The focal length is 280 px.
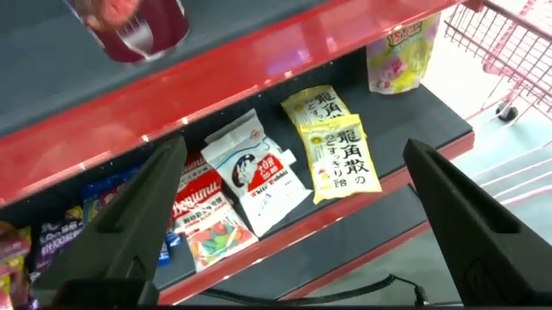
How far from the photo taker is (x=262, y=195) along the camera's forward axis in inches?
21.97

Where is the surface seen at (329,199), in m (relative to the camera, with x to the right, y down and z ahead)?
(0.107, 0.076, 0.562)

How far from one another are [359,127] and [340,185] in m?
0.150

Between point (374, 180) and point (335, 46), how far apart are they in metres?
0.378

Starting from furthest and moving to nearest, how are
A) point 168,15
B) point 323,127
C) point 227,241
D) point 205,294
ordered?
point 205,294 > point 323,127 > point 227,241 > point 168,15

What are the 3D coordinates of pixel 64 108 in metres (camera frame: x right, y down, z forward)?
(-0.139, -0.035, 0.187)

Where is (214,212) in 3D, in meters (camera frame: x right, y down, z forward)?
(-0.117, 0.099, 0.548)

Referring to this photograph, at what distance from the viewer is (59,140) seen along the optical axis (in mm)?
193

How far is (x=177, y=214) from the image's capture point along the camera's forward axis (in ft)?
1.828

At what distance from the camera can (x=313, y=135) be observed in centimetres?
62.5

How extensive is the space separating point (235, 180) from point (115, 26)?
1.348ft

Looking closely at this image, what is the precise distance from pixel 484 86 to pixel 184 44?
1.267 meters

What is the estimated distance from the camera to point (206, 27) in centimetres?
20.1

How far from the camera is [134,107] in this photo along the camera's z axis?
0.649 ft

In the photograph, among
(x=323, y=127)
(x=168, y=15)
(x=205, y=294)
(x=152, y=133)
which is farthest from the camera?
(x=205, y=294)

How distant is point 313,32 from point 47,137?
0.658ft

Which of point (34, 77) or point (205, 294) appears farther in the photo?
point (205, 294)

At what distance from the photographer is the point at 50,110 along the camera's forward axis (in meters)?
0.186

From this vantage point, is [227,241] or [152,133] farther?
[227,241]

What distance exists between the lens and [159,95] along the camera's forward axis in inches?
7.86

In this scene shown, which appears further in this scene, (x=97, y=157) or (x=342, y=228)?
(x=342, y=228)

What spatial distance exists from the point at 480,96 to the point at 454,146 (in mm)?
707

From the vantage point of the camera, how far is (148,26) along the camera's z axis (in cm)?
18.0
